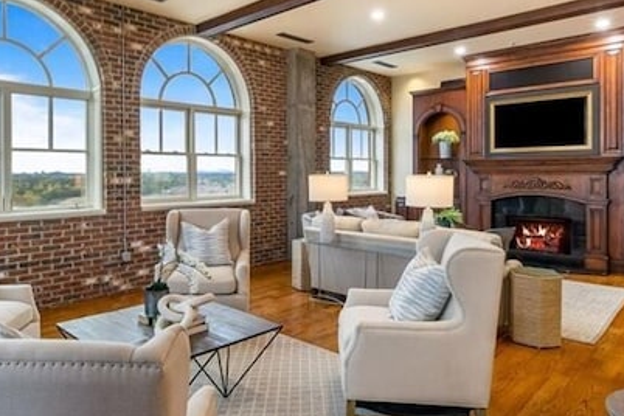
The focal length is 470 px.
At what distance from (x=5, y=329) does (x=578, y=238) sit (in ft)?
22.9

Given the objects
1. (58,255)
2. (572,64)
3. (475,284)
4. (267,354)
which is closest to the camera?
(475,284)

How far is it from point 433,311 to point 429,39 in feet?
15.5

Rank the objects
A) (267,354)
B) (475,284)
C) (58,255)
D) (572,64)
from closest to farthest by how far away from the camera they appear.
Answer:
1. (475,284)
2. (267,354)
3. (58,255)
4. (572,64)

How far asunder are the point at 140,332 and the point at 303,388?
100cm

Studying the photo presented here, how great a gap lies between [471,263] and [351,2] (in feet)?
11.9

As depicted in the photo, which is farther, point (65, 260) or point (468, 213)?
point (468, 213)

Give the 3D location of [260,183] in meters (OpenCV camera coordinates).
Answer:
(-0.73, -0.33, 6.33)

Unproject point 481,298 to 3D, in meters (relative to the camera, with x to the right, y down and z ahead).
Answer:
(0.77, 0.41, 2.24)

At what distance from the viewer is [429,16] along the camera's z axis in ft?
17.7

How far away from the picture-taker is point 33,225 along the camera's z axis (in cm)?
413

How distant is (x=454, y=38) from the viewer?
19.4ft

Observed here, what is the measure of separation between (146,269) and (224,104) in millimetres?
2388

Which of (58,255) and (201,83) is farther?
(201,83)

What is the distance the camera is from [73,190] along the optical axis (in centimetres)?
460

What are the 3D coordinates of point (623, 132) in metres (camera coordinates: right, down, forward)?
(3.77, -0.93, 6.07)

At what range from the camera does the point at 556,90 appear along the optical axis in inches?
255

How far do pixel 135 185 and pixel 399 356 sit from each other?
367 cm

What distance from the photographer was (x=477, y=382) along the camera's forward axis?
90.2 inches

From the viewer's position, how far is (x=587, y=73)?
630 centimetres

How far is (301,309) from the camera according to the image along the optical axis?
14.2ft

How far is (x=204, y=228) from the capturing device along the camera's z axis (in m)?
4.16
